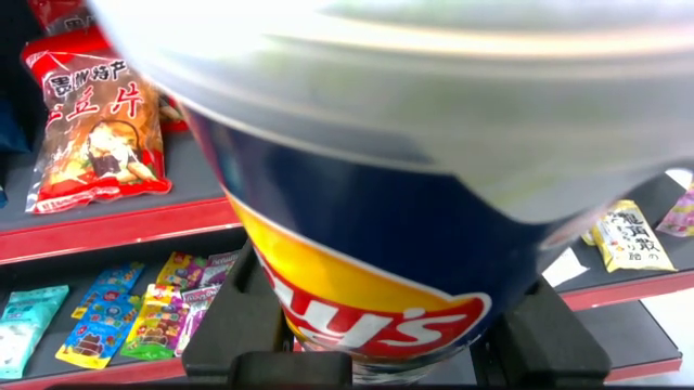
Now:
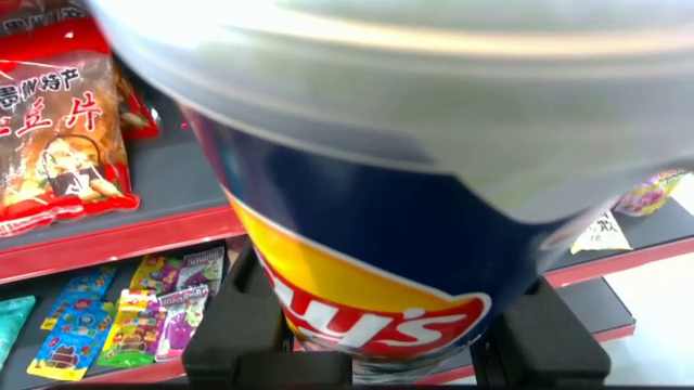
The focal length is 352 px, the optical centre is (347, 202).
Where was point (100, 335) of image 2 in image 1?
[125, 326]
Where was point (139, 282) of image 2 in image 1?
[165, 278]
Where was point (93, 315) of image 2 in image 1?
[120, 307]
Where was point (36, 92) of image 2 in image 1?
[87, 82]
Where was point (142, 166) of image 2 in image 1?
[177, 155]
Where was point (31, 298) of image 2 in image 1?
[65, 287]
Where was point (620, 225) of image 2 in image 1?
[663, 245]
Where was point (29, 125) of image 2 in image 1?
[79, 110]
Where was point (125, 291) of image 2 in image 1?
[151, 286]
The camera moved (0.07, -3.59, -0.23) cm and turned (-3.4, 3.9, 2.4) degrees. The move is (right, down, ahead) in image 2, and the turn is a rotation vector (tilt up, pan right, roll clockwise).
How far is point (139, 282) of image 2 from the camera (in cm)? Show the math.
In image 1: (165, 278)
Lens distortion: small
With the camera's turn undone = (165, 278) rotated by (3.4, -3.9, -2.4) degrees = (139, 267)
Shift in y = 267 - 282 = -15 px
Pixels from centre = 267 - 202 = 65 px
Depth = (focal length * move down - pixels from centre * move ahead) / shift = (352 * (-3.59) - 65 * (-0.23)) / (-15) = (-1263.68 - (-14.95)) / (-15) = -1248.73 / (-15) = 83.2 cm
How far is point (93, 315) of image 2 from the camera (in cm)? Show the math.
In image 1: (120, 307)
Lens distortion: small
With the camera's turn undone = (120, 307) rotated by (3.4, -3.9, -2.4) degrees = (93, 299)
Shift in y = 299 - 315 = -16 px
Pixels from centre = 299 - 202 = 97 px
Depth = (focal length * move down - pixels from centre * move ahead) / shift = (352 * (-3.59) - 97 * (-0.23)) / (-16) = (-1263.68 - (-22.31)) / (-16) = -1241.37 / (-16) = 77.6 cm
